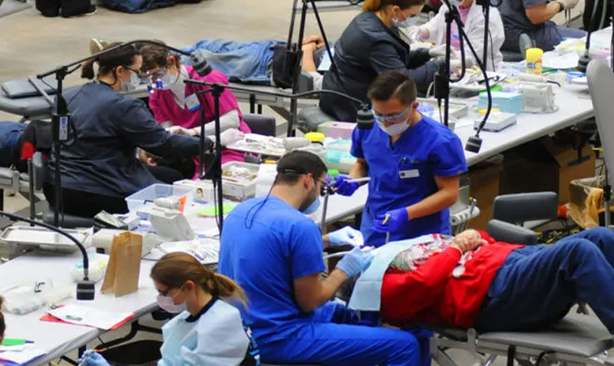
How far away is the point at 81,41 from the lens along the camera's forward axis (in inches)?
889

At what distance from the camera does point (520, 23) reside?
16.4 meters

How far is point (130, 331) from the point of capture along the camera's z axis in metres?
10.0

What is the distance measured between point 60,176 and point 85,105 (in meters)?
0.75

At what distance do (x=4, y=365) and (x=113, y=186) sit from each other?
3.74 m

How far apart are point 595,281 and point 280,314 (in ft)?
3.60

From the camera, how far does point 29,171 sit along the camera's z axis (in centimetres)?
1107

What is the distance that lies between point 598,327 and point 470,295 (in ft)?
1.54

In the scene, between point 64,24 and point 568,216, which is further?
point 64,24

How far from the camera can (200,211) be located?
418 inches

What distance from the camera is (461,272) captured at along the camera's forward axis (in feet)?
28.4

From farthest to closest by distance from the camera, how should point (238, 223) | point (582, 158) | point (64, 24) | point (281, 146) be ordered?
point (64, 24), point (582, 158), point (281, 146), point (238, 223)

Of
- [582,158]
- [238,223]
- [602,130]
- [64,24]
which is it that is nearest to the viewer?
[238,223]

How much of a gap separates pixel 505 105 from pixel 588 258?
5.36 m

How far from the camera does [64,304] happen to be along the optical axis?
867cm

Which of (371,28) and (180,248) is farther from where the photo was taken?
(371,28)

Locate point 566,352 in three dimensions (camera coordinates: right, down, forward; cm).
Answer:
(88, 58, 818)

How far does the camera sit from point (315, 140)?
39.7 ft

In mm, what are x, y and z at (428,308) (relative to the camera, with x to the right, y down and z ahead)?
(444, 456, 8787)

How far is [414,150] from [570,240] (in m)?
1.59

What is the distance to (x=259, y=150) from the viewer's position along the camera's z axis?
12.1 metres

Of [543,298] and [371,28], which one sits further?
[371,28]

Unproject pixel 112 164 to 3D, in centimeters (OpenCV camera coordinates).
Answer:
(-92, -9, 1140)
